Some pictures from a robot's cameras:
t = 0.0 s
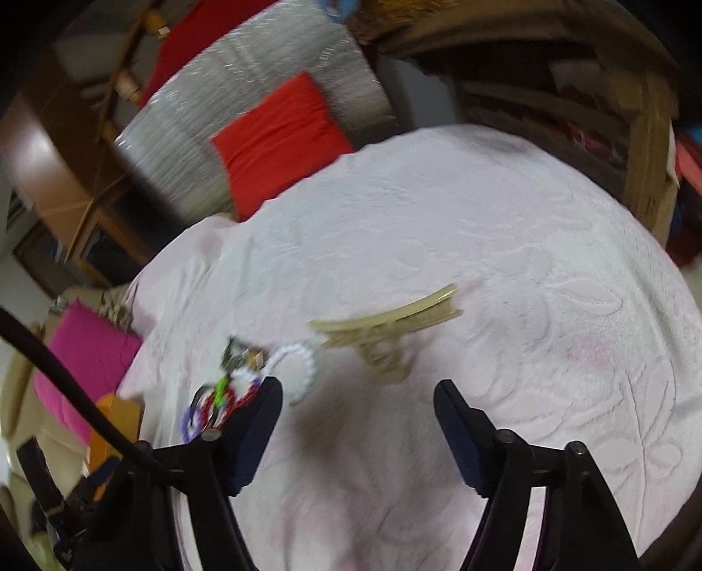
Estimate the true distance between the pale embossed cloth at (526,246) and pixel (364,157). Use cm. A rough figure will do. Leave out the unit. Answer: 43
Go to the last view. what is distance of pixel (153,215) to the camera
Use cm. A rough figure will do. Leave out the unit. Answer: 87
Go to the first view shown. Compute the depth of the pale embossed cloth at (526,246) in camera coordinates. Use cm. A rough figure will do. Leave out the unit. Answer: 21
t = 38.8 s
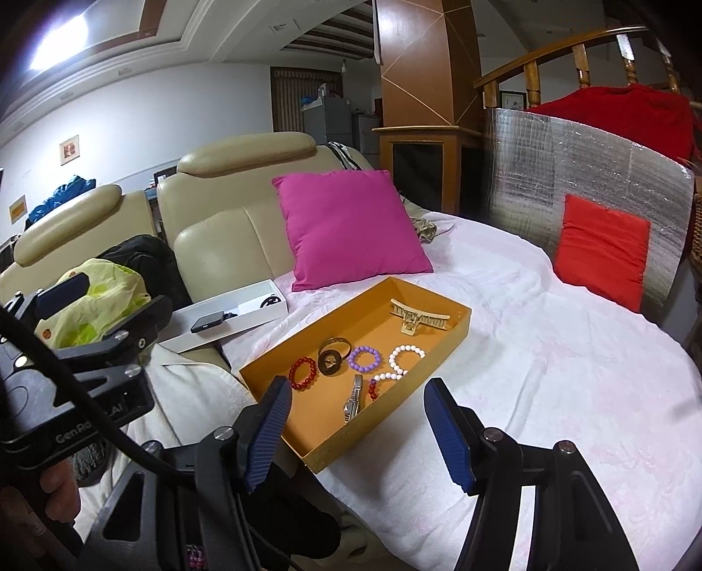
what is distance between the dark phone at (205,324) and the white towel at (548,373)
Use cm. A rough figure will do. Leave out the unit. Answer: 66
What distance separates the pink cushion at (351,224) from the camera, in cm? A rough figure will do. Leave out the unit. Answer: 67
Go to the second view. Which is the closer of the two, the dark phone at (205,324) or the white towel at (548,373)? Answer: white towel
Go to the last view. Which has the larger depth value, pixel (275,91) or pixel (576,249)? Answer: pixel (275,91)
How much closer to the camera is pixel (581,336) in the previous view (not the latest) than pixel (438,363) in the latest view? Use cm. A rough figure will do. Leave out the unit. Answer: 27
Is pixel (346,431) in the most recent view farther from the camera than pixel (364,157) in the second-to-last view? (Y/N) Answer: N
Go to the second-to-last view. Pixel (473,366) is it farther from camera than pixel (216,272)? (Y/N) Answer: N
